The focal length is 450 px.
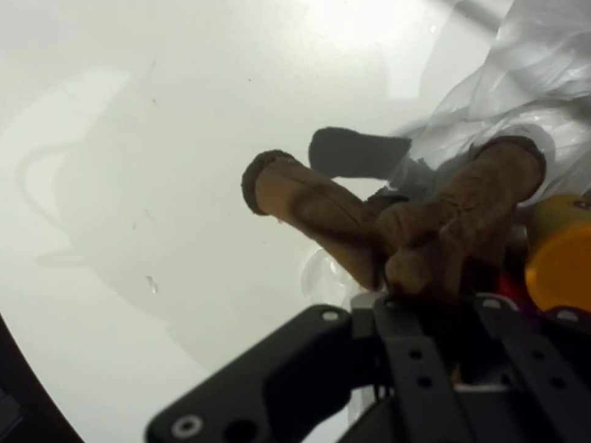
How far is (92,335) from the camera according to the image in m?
0.416

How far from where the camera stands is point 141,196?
32.4cm

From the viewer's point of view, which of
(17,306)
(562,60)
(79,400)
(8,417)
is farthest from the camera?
(8,417)

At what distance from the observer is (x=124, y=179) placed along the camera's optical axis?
0.323m

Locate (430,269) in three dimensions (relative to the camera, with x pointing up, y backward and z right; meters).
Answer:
(-0.014, -0.133, 0.041)

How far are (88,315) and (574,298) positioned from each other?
1.219 feet

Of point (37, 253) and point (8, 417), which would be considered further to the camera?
point (8, 417)

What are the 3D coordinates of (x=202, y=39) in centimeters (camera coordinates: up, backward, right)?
(10.1, -25.8, -5.1)

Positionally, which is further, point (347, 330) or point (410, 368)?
point (347, 330)

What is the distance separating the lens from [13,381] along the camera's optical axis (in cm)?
196.2

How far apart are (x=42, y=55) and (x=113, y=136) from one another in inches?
2.46

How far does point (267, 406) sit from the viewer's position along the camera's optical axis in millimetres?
92

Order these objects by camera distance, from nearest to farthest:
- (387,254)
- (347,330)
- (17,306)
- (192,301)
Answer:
(347,330) → (387,254) → (192,301) → (17,306)

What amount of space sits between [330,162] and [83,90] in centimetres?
16.6

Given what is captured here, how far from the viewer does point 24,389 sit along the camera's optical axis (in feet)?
6.420

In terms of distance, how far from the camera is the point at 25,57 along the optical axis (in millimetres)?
305

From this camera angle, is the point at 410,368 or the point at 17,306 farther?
the point at 17,306

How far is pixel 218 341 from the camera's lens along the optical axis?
1.202ft

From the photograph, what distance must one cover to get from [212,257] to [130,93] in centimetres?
11.9

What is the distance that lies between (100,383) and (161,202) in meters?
0.229

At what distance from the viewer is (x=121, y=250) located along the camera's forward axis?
355 mm

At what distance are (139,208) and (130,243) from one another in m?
0.035

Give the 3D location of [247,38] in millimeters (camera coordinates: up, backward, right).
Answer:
(99, -249, -26)
